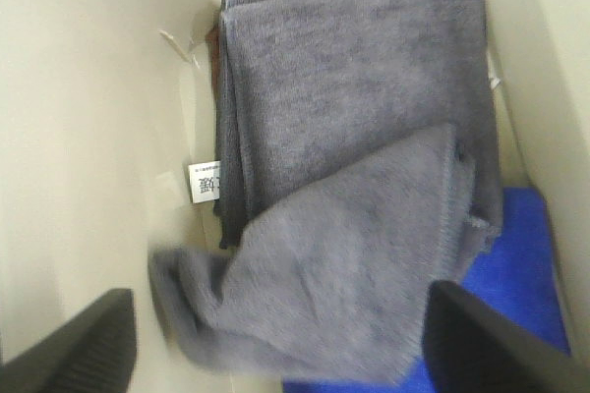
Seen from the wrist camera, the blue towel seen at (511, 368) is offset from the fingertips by 3.8 cm to the right.
